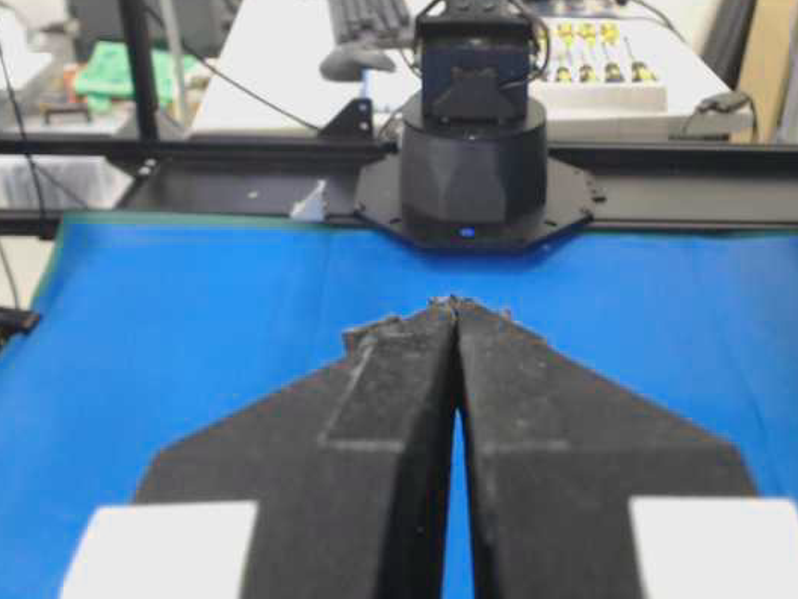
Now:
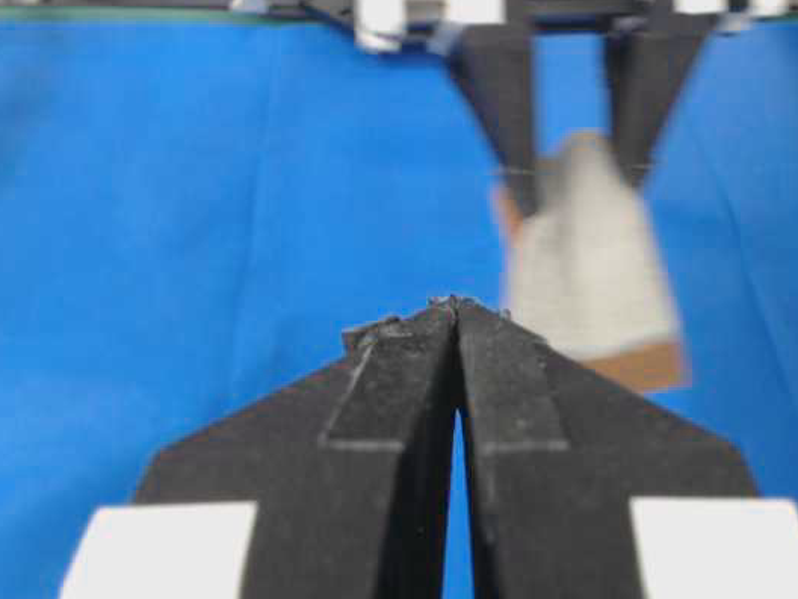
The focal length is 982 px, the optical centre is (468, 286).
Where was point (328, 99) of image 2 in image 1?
[377, 297]
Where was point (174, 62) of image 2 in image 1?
[236, 263]
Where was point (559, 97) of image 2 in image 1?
[591, 300]
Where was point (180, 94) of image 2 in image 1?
[241, 291]
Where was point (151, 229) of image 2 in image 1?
[209, 413]
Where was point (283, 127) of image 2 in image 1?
[334, 323]
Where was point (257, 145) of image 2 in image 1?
[310, 339]
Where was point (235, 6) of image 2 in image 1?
[294, 214]
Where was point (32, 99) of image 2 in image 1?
[105, 292]
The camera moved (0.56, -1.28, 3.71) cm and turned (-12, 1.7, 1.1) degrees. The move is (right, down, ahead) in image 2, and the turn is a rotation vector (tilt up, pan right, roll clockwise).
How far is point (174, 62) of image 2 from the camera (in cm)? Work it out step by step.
Match in image 1: (236, 263)
Lens distortion: small
Corrected for the turn = (236, 263) rotated by (12, -1.7, -1.1) degrees = (196, 57)
Disparity in x = 196 - 174 = 22 px
Pixels from centre = 196 - 468 = -272 px
Depth = (focal length * move right - pixels from centre * move ahead) / disparity = (982 * 0.56 - (-272) * 3.71) / 22 = (549.92 - (-1009.12)) / 22 = 1559.04 / 22 = 70.9 cm
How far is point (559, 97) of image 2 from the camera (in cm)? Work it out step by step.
Match in image 1: (591, 300)
Lens distortion: small
Corrected for the turn = (591, 300) rotated by (12, -1.7, -1.1) degrees = (562, 90)
Disparity in y = 90 - 97 = -7 px, too small to triangulate
Depth by eye: about 68.5 cm
